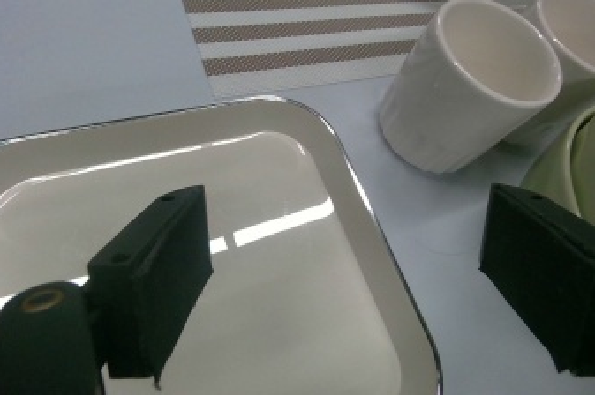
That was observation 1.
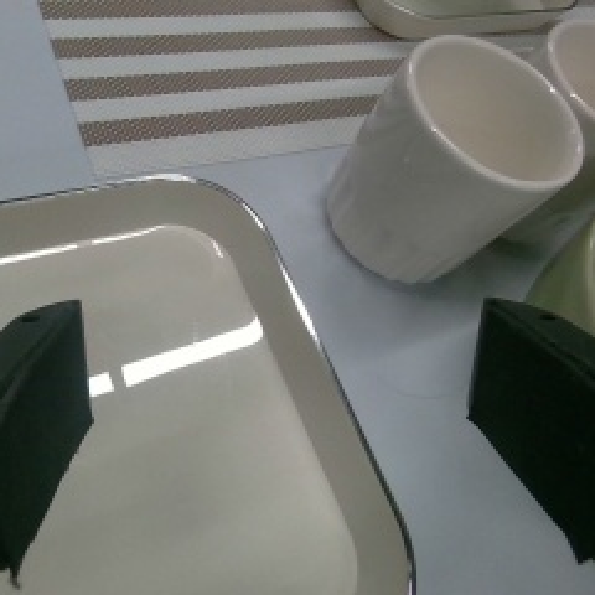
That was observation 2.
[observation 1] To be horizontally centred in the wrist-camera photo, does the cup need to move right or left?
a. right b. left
b

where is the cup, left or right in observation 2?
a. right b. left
a

